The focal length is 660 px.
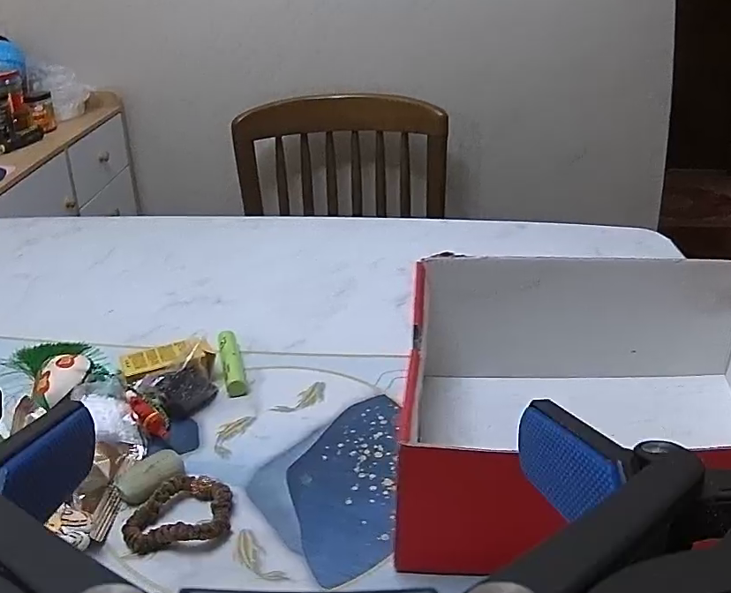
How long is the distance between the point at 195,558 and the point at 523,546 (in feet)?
0.666

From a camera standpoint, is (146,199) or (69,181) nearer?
(69,181)

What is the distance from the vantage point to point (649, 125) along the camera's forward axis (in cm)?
141.6

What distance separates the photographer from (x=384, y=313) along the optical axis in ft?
2.127

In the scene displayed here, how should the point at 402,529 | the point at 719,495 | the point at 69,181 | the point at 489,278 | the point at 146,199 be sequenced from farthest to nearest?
1. the point at 146,199
2. the point at 69,181
3. the point at 489,278
4. the point at 402,529
5. the point at 719,495

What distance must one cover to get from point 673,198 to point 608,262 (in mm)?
2634

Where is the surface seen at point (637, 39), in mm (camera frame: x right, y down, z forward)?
(625, -563, 1319)

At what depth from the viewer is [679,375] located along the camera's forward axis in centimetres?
52.7

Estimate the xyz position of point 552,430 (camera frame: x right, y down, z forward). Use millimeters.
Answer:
(35, 25, 118)

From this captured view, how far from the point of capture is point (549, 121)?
4.687 feet

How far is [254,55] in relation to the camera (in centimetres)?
138.7

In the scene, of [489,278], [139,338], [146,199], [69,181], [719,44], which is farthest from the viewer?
[719,44]

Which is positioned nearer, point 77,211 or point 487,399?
point 487,399

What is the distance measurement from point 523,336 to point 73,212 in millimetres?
1026

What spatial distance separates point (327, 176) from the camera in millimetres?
1428

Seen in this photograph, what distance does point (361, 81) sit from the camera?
1.407 meters

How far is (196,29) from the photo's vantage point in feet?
4.470

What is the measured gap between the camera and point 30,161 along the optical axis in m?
1.078

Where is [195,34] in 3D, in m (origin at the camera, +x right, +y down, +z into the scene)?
(-0.377, -0.587, 1.368)

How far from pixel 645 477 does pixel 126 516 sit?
0.411 meters

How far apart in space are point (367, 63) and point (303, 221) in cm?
69.1

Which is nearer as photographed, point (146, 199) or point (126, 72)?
point (126, 72)

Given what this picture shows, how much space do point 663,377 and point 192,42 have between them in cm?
124.3
